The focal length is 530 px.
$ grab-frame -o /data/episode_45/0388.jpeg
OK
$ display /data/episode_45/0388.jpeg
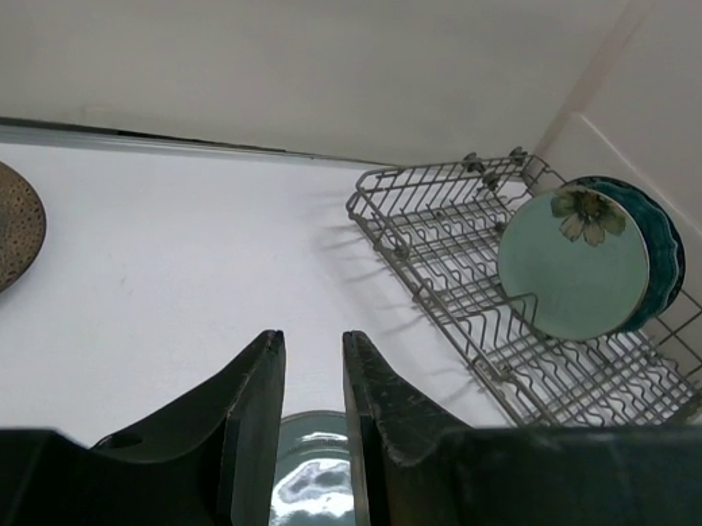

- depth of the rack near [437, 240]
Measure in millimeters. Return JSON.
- {"value_mm": 788}
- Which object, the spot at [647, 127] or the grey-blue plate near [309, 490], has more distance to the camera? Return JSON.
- {"value": "spot at [647, 127]"}
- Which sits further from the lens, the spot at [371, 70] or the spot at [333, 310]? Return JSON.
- {"value": "spot at [371, 70]"}
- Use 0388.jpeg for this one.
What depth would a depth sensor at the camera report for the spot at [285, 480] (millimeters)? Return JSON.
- {"value_mm": 458}
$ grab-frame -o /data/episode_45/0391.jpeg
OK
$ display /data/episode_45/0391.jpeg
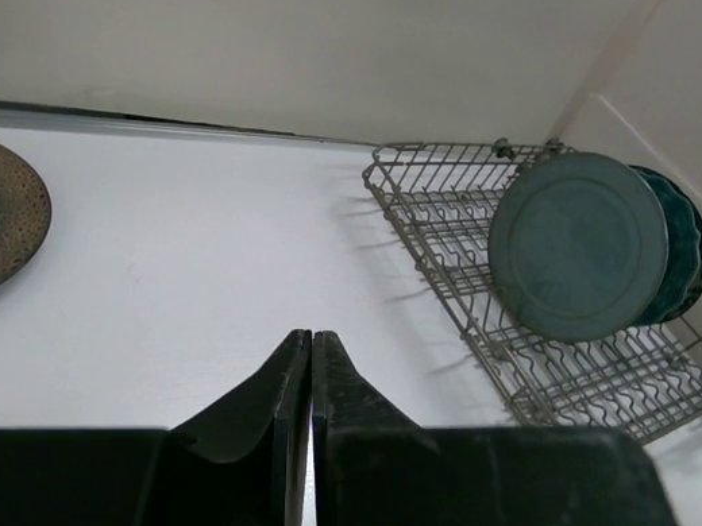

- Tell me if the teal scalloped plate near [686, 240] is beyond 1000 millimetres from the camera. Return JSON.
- {"value": false}
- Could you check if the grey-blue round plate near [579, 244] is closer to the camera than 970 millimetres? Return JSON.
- {"value": true}
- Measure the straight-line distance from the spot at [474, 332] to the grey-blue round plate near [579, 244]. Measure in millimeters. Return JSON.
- {"value_mm": 162}
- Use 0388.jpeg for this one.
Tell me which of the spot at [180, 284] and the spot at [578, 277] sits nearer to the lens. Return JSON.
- {"value": "spot at [180, 284]"}
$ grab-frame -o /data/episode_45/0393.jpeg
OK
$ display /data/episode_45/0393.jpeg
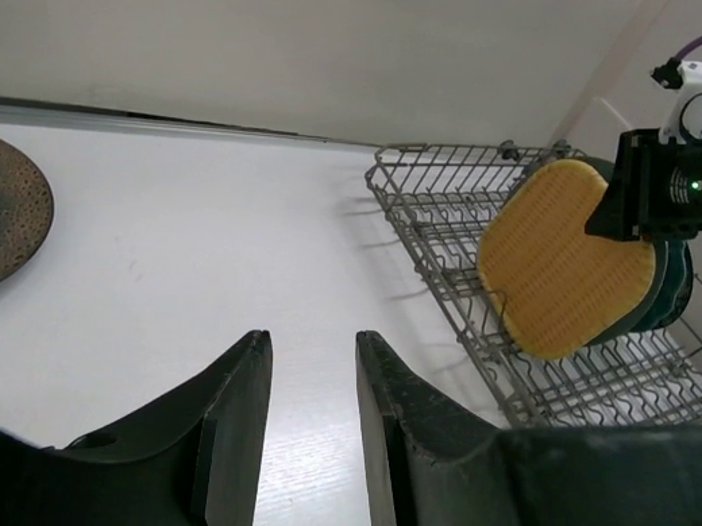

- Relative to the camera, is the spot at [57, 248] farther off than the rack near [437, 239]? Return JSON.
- {"value": false}
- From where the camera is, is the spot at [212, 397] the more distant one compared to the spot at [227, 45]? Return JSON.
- {"value": false}
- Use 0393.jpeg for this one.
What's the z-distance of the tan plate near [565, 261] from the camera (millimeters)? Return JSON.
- {"value_mm": 597}
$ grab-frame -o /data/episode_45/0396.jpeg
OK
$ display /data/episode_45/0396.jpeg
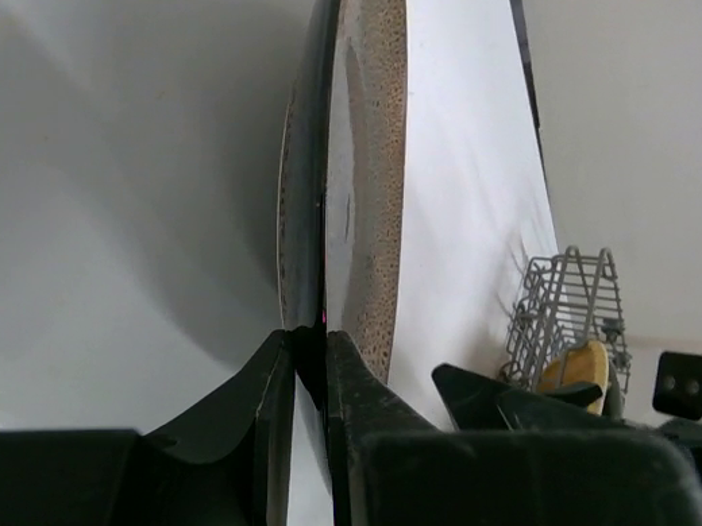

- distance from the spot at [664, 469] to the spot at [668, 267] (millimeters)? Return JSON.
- {"value_mm": 902}
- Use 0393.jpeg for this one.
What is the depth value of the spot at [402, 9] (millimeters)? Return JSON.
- {"value_mm": 724}
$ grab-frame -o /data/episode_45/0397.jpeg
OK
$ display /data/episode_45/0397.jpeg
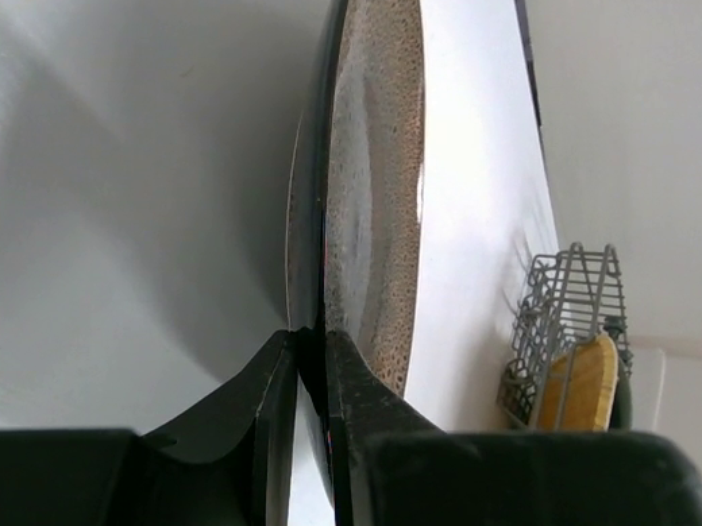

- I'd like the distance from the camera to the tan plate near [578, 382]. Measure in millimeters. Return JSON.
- {"value_mm": 496}
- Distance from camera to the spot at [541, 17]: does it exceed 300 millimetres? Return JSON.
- {"value": true}
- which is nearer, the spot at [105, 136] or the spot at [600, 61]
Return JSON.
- {"value": "spot at [105, 136]"}
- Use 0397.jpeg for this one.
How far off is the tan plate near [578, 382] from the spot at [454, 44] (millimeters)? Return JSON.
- {"value_mm": 322}
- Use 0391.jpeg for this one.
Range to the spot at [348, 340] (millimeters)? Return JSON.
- {"value_mm": 572}
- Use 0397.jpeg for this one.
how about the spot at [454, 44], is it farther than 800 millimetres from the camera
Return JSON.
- {"value": false}
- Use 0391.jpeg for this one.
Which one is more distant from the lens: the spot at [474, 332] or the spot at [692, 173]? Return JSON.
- {"value": "spot at [692, 173]"}
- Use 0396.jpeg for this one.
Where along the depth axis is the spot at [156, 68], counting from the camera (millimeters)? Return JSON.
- {"value_mm": 197}
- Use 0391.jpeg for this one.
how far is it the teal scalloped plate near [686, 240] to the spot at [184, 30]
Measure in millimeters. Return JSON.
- {"value_mm": 639}
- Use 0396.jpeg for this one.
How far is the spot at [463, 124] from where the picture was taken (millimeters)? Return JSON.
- {"value_mm": 445}
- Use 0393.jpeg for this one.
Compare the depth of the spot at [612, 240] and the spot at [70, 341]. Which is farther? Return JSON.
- {"value": "spot at [612, 240]"}
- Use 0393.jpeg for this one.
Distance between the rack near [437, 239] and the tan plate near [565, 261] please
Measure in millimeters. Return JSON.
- {"value_mm": 190}
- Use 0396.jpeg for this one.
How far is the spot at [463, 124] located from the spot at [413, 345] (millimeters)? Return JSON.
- {"value_mm": 189}
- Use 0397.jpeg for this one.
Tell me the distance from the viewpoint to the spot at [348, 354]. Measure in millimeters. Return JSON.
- {"value_mm": 120}
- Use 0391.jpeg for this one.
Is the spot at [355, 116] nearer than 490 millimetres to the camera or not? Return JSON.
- {"value": false}
